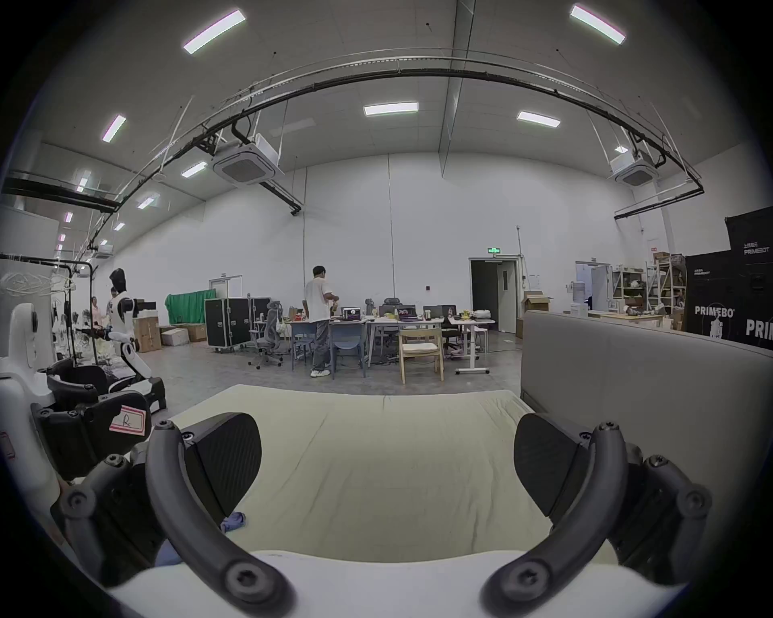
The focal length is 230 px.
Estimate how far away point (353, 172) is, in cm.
597.4
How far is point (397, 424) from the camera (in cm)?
101.4
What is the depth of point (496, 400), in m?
1.152
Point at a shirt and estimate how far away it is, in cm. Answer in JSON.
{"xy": [315, 290], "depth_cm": 343.4}
